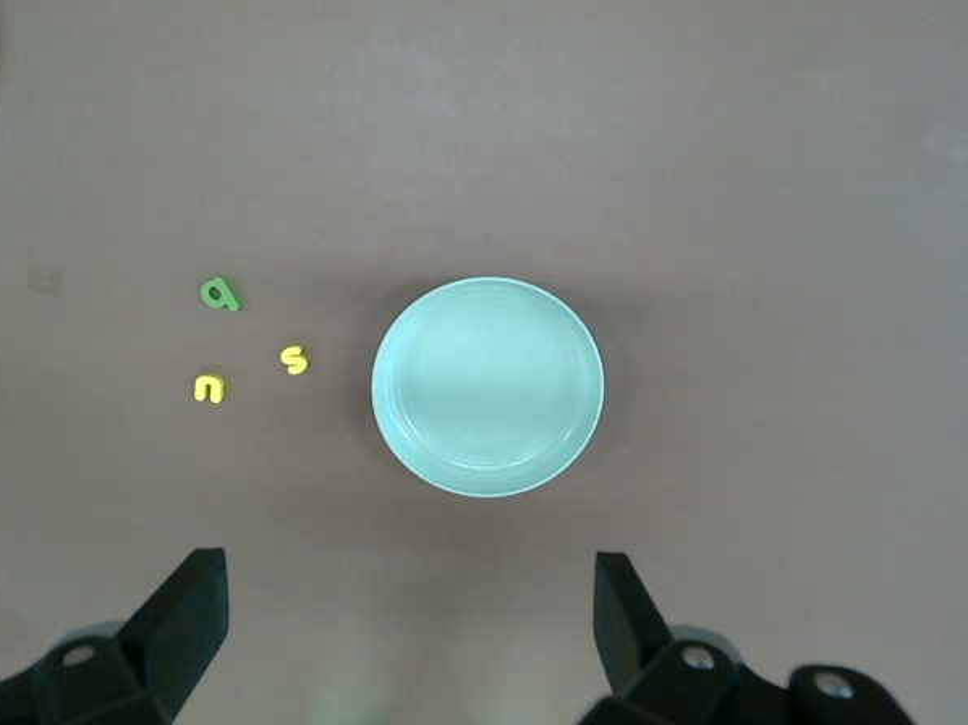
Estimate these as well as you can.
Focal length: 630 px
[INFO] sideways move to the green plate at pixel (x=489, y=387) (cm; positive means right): +4.2
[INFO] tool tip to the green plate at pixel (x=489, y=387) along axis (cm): 39.4
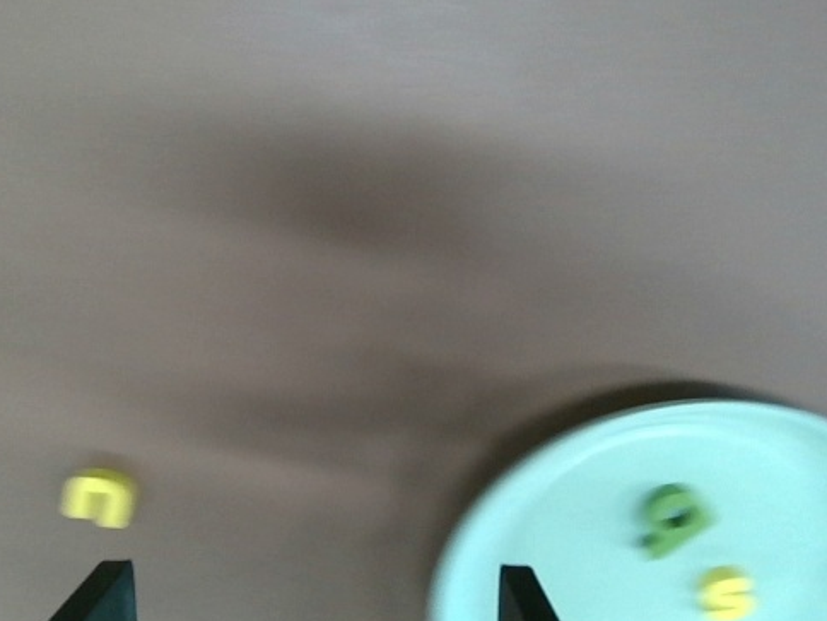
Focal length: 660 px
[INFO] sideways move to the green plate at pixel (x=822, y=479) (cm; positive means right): +19.7
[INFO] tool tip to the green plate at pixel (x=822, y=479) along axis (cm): 10.0
